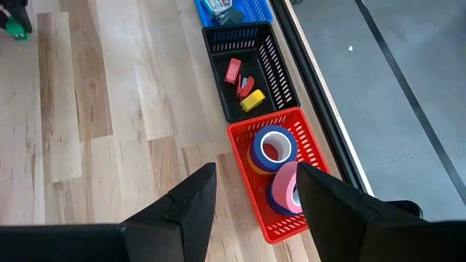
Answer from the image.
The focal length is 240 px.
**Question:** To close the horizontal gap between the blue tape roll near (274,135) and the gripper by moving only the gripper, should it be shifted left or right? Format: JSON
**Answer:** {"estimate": "right"}

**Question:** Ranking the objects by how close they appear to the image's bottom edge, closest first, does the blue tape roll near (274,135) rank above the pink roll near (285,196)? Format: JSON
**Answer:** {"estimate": "no"}

